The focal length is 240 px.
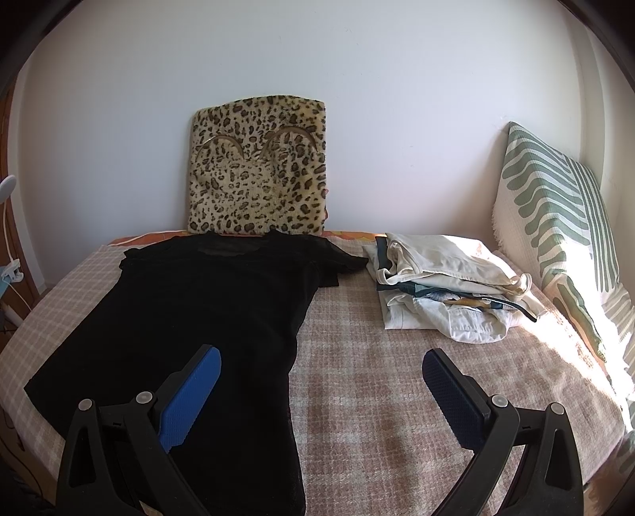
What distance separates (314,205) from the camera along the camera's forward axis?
55.0cm

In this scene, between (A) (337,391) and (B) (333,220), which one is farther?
(B) (333,220)

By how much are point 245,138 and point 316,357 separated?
0.537 meters

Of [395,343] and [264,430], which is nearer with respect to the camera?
[264,430]

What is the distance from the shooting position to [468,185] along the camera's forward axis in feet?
1.983

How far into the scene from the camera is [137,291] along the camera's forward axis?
33.2 centimetres

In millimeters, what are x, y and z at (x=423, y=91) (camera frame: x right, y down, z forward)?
(280, -498, 477)

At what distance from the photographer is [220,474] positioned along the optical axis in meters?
0.132

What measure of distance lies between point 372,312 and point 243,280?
0.200m

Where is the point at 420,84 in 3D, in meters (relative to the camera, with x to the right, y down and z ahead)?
(0.271, -0.517, 0.467)

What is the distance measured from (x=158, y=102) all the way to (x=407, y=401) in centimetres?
90.6

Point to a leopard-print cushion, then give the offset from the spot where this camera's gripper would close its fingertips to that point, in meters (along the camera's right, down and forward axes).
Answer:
(258, 167), offset (-0.151, -0.303, 0.415)

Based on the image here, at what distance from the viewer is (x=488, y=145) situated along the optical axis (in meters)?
0.531

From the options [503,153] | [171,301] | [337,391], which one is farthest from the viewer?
[503,153]

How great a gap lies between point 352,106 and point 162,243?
586 millimetres

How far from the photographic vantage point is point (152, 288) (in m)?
0.342

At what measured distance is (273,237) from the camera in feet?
1.752

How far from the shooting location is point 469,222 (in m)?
0.666

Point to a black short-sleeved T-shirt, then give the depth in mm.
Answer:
(191,318), 288 mm

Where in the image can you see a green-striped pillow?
(556, 214)

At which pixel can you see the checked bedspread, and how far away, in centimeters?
[397, 377], 23.6 centimeters
